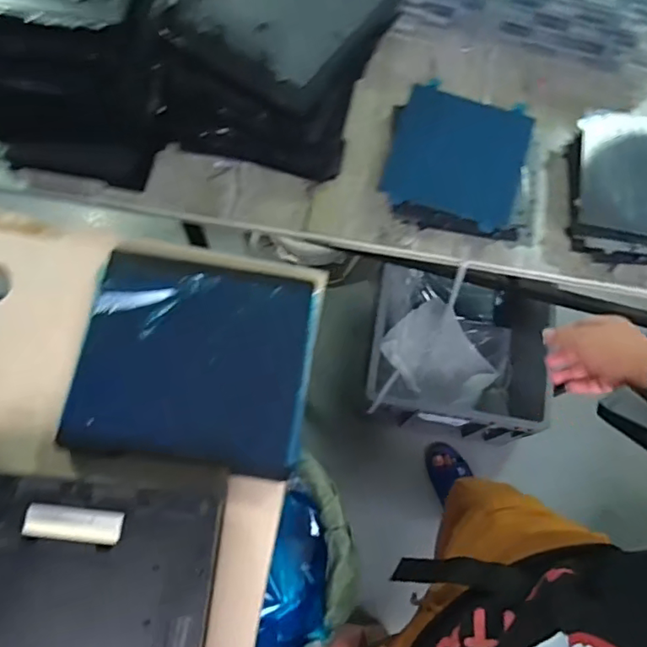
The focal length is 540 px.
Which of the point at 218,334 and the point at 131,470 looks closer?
the point at 131,470

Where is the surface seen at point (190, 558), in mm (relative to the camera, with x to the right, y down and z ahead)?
(-128, 226, 509)

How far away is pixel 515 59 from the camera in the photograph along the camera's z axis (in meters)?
0.90

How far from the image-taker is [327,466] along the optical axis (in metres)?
1.44

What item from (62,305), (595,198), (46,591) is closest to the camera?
(46,591)

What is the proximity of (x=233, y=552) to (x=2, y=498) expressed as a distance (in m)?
0.24

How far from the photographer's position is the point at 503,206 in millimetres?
812

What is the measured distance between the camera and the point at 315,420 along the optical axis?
1.46m

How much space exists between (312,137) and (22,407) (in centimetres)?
51.2

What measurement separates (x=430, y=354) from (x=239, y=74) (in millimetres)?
934

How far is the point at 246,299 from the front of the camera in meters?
0.67

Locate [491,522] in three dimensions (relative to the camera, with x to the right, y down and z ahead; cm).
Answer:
(21.9, 26.2, 70.3)

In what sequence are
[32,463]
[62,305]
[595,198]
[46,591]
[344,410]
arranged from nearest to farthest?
1. [46,591]
2. [32,463]
3. [62,305]
4. [595,198]
5. [344,410]

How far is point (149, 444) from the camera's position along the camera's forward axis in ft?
2.00

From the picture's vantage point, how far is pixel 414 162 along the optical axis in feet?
2.77

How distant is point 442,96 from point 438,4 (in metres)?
0.15

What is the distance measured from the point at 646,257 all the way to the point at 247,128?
0.58 meters

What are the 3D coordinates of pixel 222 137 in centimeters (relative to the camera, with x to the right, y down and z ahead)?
(-14.4, -26.0, 78.0)

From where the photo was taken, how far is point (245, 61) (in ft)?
2.39

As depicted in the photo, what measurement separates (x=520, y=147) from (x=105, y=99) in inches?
23.18

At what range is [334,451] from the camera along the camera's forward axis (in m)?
1.45

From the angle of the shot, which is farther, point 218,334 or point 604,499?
point 604,499

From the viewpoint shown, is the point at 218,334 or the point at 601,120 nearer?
the point at 218,334
